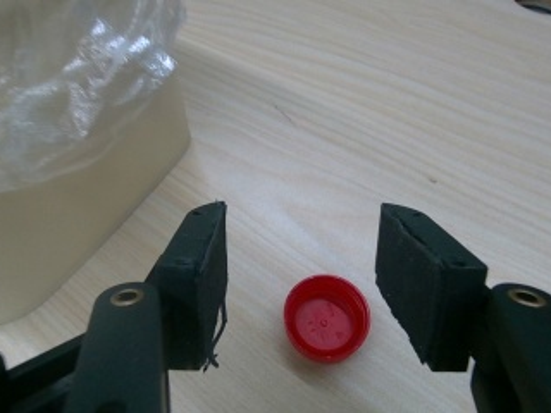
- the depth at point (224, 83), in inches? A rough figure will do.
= 9
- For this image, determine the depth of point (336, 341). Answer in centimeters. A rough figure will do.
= 15
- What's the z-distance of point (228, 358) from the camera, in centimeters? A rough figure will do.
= 15
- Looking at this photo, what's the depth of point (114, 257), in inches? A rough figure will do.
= 7
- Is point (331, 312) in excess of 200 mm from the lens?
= no
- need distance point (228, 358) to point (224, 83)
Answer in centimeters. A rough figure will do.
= 17
